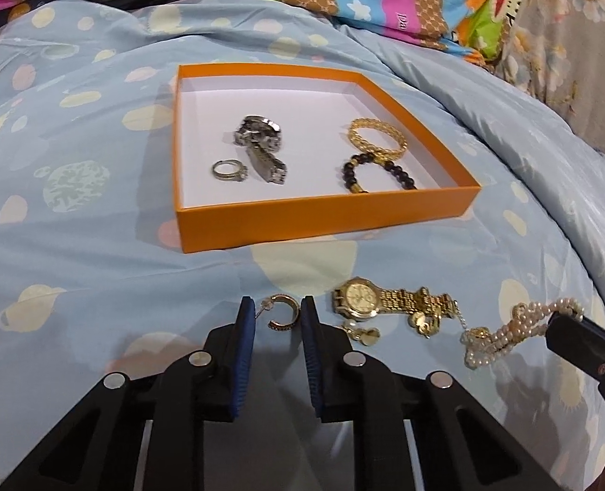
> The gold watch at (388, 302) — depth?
The camera is separated from the gold watch at (388, 302) by 14.3 centimeters.
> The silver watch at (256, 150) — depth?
The camera is separated from the silver watch at (256, 150) by 18.5 centimeters.
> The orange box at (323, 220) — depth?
The camera is separated from the orange box at (323, 220) by 14.9 centimeters.
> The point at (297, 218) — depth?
The camera is separated from the point at (297, 218) by 14.1 centimeters.
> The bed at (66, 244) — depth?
The camera is separated from the bed at (66, 244) by 11.8 centimeters.
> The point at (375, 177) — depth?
The camera is separated from the point at (375, 177) by 21.0 centimeters.
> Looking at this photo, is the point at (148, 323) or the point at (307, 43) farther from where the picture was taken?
Comparing how far the point at (148, 323) and the point at (307, 43) are from the camera, the farther is the point at (307, 43).
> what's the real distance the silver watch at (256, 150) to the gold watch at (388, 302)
Taking depth into account, the silver watch at (256, 150) and the gold watch at (388, 302) are 12.7 centimeters apart.
